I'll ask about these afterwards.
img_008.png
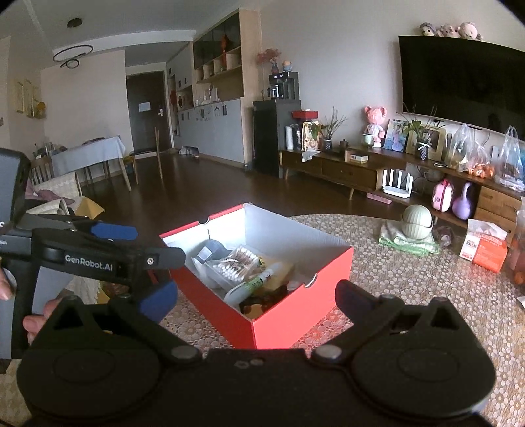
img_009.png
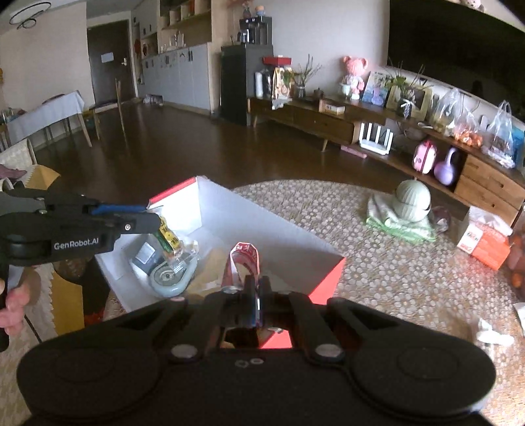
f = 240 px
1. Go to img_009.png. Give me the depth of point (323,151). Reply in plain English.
It's about 1.97 metres away.
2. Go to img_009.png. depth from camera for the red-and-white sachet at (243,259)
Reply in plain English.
The depth is 0.16 metres.
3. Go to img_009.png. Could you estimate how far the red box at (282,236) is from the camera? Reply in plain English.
The camera is 0.32 metres from the red box at (282,236).
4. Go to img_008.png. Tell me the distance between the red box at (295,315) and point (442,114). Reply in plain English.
That's roughly 1.92 metres.
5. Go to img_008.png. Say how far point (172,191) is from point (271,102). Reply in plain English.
The distance is about 1.51 metres.
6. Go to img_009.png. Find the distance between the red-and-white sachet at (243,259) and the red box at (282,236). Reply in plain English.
Roughly 0.16 metres.
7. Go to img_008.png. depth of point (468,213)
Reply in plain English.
It's 1.20 metres away.
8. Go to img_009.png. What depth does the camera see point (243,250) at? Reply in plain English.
It's about 0.17 metres away.
